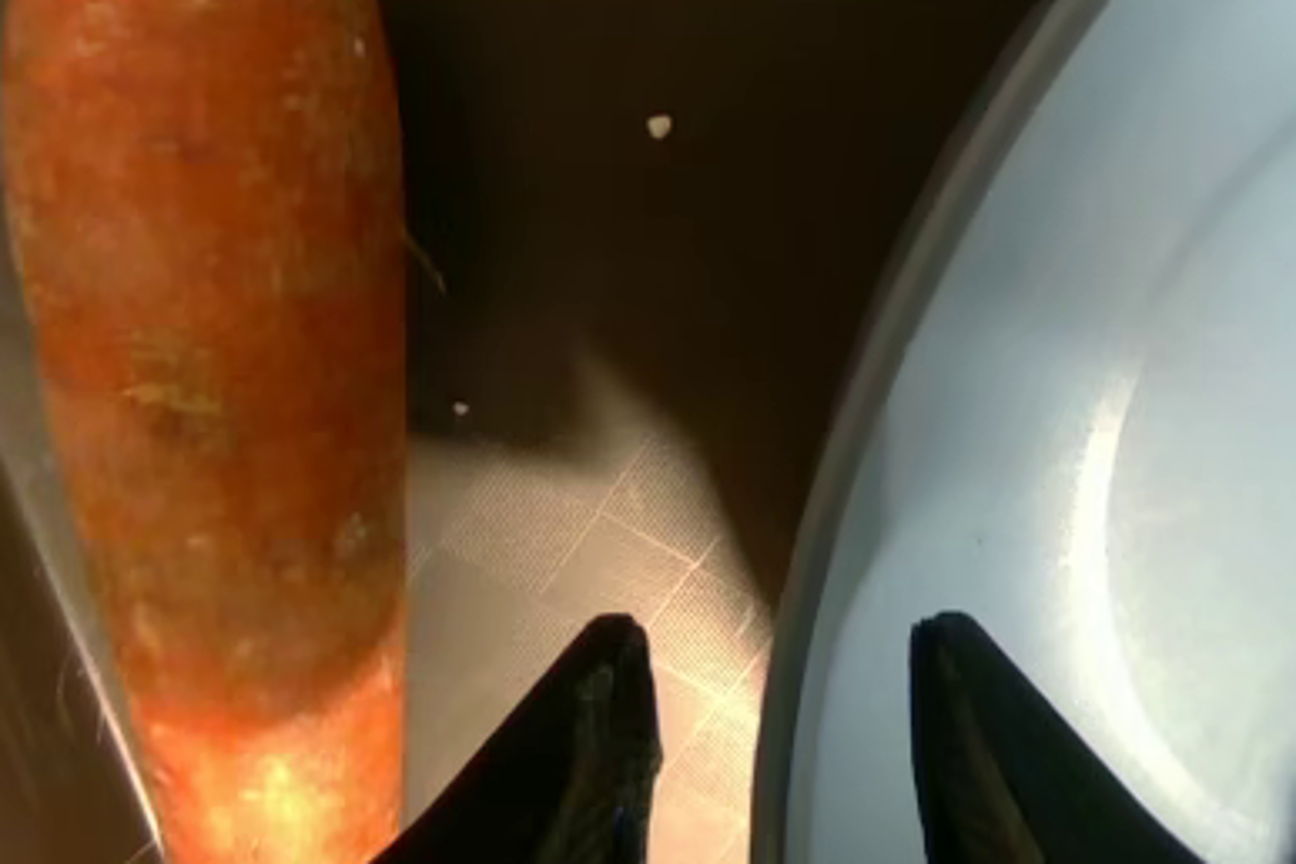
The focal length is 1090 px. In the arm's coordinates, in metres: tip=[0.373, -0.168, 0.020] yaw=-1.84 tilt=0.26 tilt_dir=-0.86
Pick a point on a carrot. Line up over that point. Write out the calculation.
Carrot: pixel (195, 78)
Spot straight below the gripper: (740, 542)
Offset right in the image ≈ -0.041 m
Offset up in the image ≈ 0.051 m
Image right, in the arm's axes = (cos(yaw), sin(yaw)) = (cos(-1.84), sin(-1.84)) = (-0.266, -0.964)
Image up, in the arm's axes = (-sin(yaw), cos(yaw)) = (0.964, -0.266)
Move = offset right × image right + offset up × image up = -0.041 × (-0.266, -0.964) + 0.051 × (0.964, -0.266) = (0.060, 0.026) m
Goal = tip + move = (0.373, -0.168) + (0.060, 0.026) = (0.433, -0.142) m
Length of the move = √(0.060² + 0.026²) = 0.065 m
Already lined up (within 0.02 m)? 0.065 ≥ 0.02, so no
